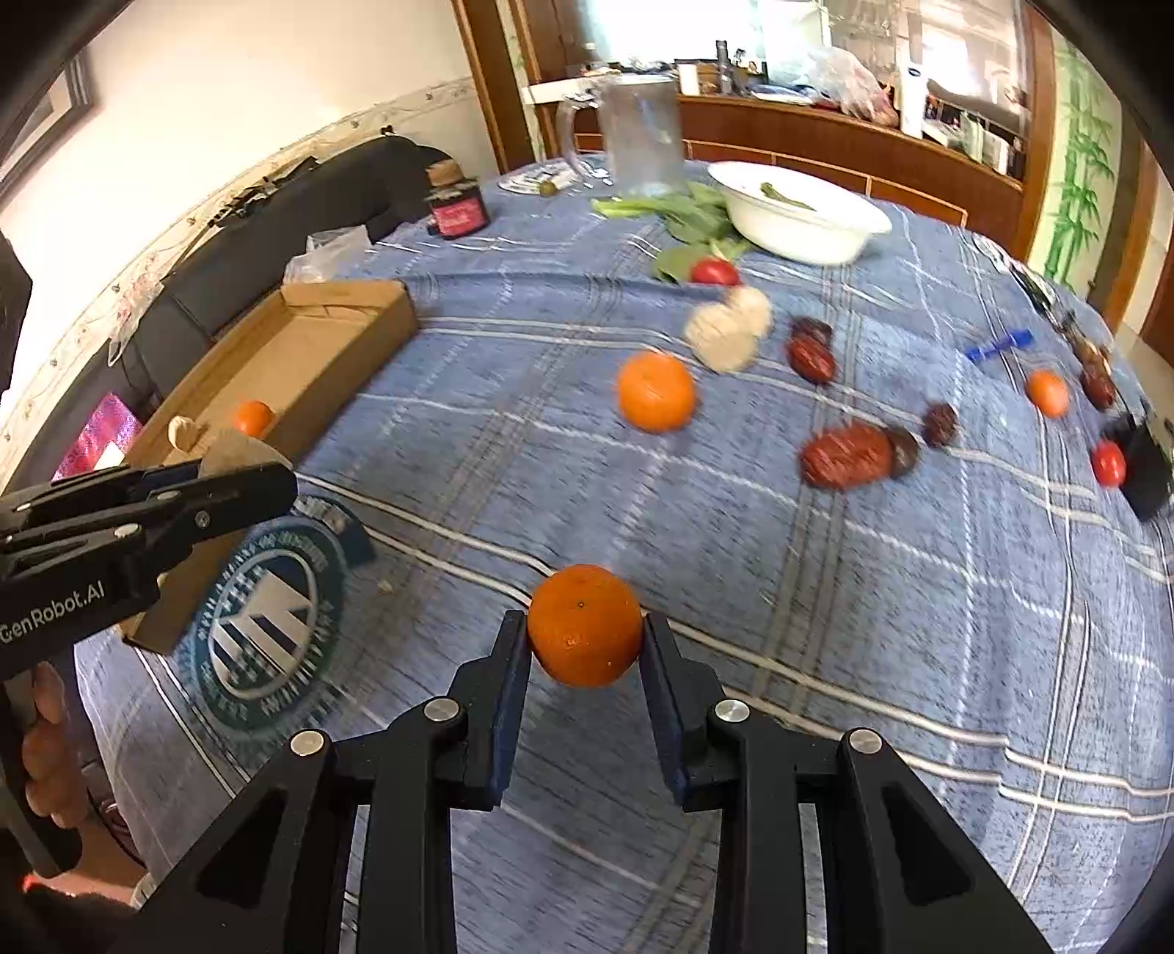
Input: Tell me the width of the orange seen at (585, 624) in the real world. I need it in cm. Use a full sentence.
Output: The real-world width of the orange seen at (585, 624) is close to 2.9 cm.
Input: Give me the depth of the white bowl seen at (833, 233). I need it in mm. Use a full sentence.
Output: The white bowl seen at (833, 233) sits 239 mm from the camera.
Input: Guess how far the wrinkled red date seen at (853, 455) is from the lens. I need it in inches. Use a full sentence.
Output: The wrinkled red date seen at (853, 455) sits 6.3 in from the camera.
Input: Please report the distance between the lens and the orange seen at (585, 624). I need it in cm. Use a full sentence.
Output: Along the camera's viewing axis, the orange seen at (585, 624) is 10.4 cm out.
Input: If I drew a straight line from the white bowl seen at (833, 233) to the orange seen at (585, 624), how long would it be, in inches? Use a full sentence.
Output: In the real scene, the white bowl seen at (833, 233) and the orange seen at (585, 624) are separated by 12.4 in, point to point.
